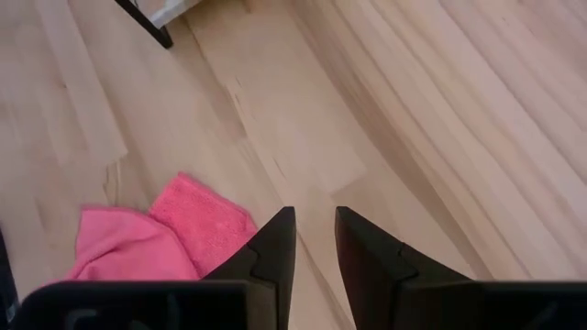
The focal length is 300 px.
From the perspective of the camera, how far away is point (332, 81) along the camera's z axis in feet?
1.064

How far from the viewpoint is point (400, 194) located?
0.957 ft

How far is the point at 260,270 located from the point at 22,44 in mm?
541

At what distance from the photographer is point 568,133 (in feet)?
0.909

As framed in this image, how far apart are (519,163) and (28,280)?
54.3 cm

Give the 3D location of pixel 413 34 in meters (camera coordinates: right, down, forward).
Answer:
(0.133, -0.144, 0.320)

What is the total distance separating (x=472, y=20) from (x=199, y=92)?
1.022 feet

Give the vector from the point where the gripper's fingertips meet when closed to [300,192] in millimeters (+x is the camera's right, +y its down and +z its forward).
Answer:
(-1, 7, 200)

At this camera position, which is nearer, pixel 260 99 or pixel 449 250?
pixel 449 250

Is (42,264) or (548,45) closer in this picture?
(548,45)

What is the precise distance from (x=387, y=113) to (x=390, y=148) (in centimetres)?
3.7

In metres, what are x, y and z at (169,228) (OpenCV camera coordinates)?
(-0.129, 0.065, 0.314)

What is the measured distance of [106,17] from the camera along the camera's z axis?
0.394 m

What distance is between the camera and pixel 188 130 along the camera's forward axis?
0.343 m

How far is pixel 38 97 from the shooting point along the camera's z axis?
390mm

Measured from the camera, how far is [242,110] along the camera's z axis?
336 mm

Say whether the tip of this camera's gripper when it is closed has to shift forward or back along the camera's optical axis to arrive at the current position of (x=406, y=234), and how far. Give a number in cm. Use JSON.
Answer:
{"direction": "forward", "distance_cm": 17.5}

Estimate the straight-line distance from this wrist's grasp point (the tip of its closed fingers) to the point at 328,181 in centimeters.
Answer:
19.9

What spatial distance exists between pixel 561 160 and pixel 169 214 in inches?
15.36

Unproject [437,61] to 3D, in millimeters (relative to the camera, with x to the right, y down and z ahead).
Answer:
(153, -111, 310)

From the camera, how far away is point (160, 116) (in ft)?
1.159

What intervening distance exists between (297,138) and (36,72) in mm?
373

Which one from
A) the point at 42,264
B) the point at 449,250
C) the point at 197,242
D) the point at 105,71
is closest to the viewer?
the point at 449,250

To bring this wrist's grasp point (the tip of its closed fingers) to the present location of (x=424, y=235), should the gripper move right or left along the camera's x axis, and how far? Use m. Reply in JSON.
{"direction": "right", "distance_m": 0.116}

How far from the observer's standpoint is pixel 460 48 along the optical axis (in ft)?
1.012

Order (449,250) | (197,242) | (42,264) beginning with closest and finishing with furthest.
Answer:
(449,250), (197,242), (42,264)
